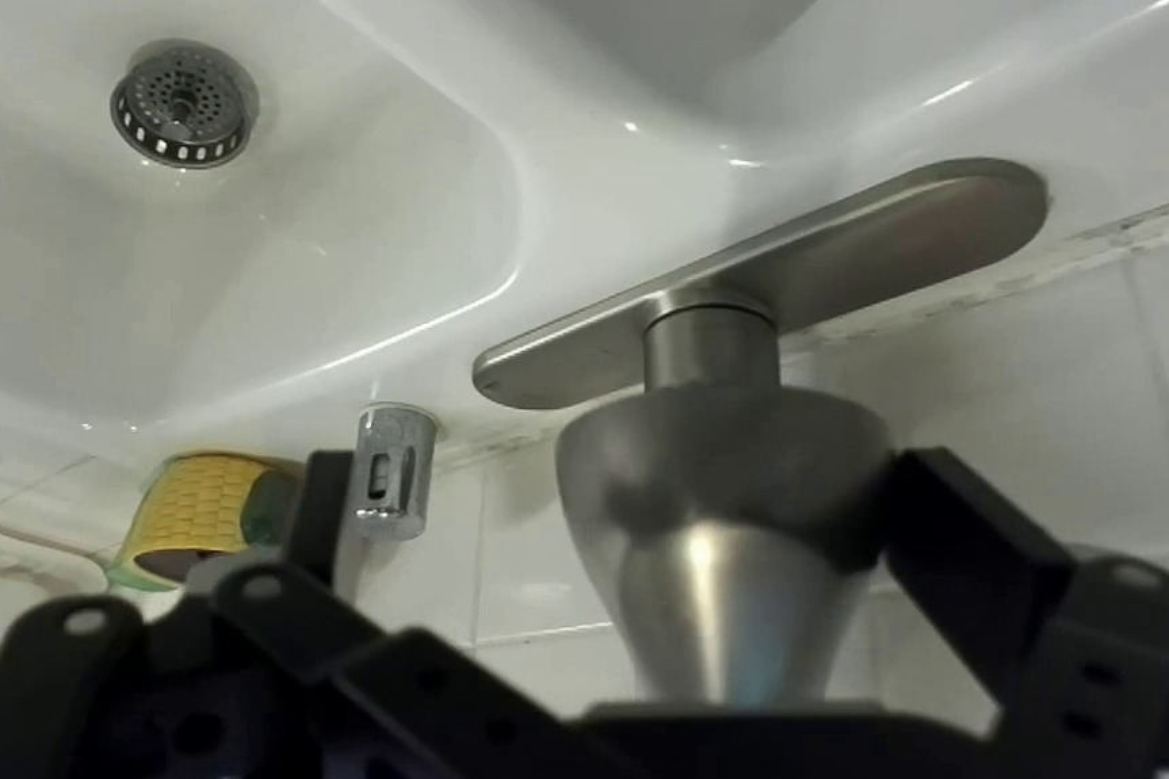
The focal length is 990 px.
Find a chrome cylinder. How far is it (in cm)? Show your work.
Position in the image: (398, 472)
Edge pixels: (382, 540), (400, 405)
Span in the image = √((400 - 382)² + (540 - 405)²) = 136 px
True span ≈ 7.3 cm
Depth = focal length × true span / span in the image = 990 × 7.3 / 136 = 53.1 cm
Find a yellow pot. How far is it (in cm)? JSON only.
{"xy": [206, 510], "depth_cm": 58.9}
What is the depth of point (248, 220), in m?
0.631
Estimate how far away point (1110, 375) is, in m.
0.352
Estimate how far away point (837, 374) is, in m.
0.429
